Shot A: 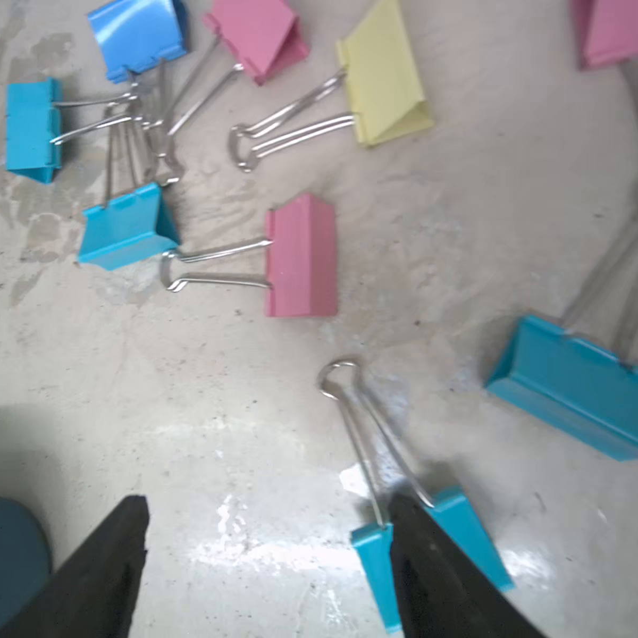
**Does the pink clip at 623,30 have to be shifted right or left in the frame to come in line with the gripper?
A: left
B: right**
A

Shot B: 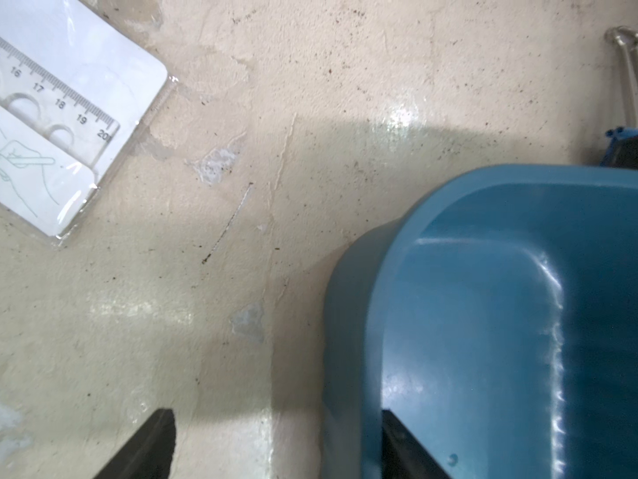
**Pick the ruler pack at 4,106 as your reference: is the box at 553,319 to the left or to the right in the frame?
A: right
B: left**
A

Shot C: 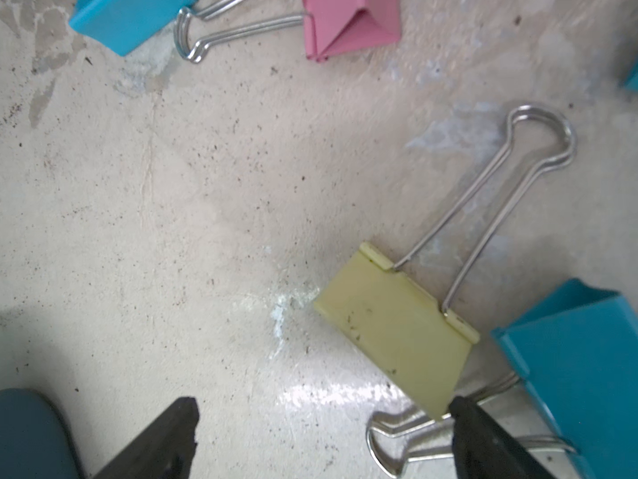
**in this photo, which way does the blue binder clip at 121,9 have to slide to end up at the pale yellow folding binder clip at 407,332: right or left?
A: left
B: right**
B

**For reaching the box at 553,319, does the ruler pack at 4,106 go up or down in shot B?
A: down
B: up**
A

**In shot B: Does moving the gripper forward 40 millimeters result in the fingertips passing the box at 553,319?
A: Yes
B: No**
B

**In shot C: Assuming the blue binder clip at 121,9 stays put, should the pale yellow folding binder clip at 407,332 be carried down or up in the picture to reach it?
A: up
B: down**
A

